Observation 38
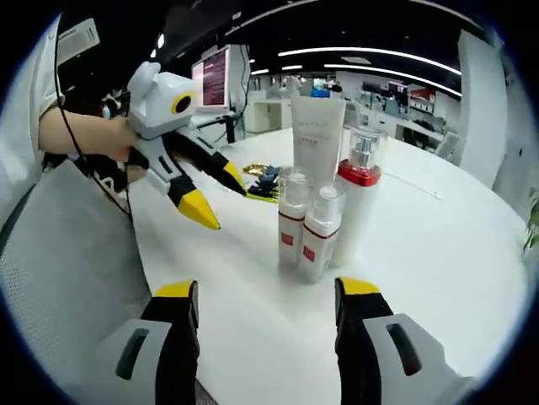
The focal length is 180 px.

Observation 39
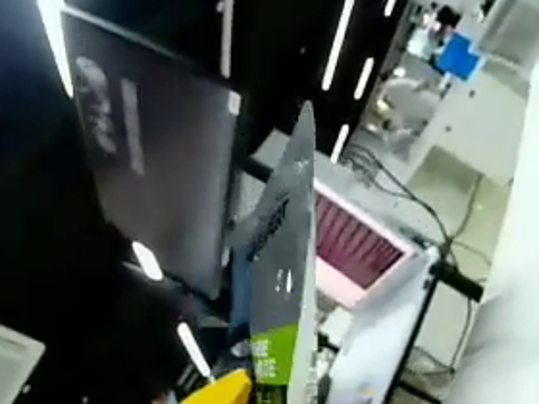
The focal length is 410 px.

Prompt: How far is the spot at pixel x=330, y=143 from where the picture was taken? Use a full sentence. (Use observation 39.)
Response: From where the picture was taken, the spot at pixel x=330, y=143 is about 5.801 metres away.

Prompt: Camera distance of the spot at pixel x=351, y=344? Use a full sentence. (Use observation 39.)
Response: The camera is separated from the spot at pixel x=351, y=344 by 0.726 metres.

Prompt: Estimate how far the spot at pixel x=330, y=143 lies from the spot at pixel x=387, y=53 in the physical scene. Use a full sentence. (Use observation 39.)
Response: The segment joining the spot at pixel x=387, y=53 and the spot at pixel x=330, y=143 has a length of 1.588 metres.

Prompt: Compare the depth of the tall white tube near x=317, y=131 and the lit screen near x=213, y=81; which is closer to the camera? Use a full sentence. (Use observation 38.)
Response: Between the tall white tube near x=317, y=131 and the lit screen near x=213, y=81, the one closer to the camera is the tall white tube.

